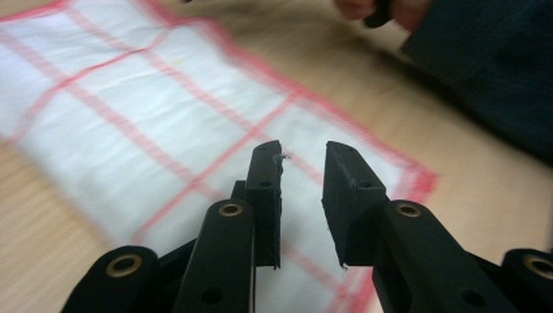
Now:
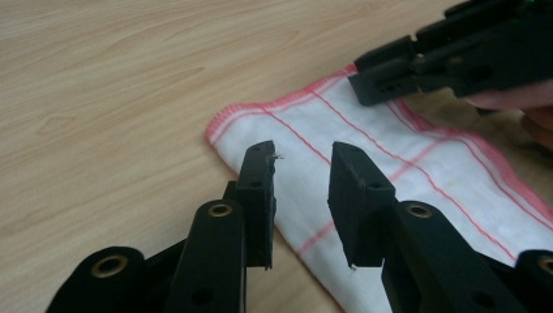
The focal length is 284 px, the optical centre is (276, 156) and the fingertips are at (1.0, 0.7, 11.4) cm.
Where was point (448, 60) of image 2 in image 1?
out of view
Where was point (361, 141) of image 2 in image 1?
[91, 42]
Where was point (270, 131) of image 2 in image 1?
out of view
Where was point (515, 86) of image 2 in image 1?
out of view
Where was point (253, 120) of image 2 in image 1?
out of view
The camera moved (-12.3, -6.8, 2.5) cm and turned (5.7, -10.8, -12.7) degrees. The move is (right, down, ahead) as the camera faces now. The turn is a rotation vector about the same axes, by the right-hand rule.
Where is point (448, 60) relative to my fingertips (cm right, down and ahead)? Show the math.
Same point in image 1: out of view, so can't triangulate
Depth by eye ≈ 14.5 cm
Right of the camera = (x - centre x) · depth / focal length = (448 - 276) · 14.5 / 284 = 8.8 cm
Down from the camera = (y - centre y) · depth / focal length = (60 - 156) · 14.5 / 284 = -4.9 cm
Offset = (right, down, depth) - fingertips = (8.8, -4.9, 14.5) - (1.0, 0.7, 11.4) = (7.8, -5.6, 3.1) cm
Between the fingers? no
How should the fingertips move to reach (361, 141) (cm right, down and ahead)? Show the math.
Same point in image 1: (91, 42)
Lens distortion: small
Without the rotation = (91, 42) rotated by (-5.7, 10.8, 12.7) degrees = (187, 54)
Disparity in x = 187 - 361 = -174 px
Pixels from centre = 187 - 276 = -89 px
Depth = (focal length · move right - pixels from centre · move ahead) / disparity = (284 · (-12.3) - (-89) · 2.5) / (-174) = (-3493.2 - (-222.5)) / (-174) = -3270.7 / (-174) = 18.8 cm
Right of the camera = (x - centre x) · depth / focal length = (361 - 276) · 18.8 / 284 = 5.6 cm
Down from the camera = (y - centre y) · depth / focal length = (141 - 156) · 18.8 / 284 = -1.0 cm
Offset = (right, down, depth) - fingertips = (5.6, -1.0, 18.8) - (1.0, 0.7, 11.4) = (4.6, -1.7, 7.4) cm
Between the fingers? no
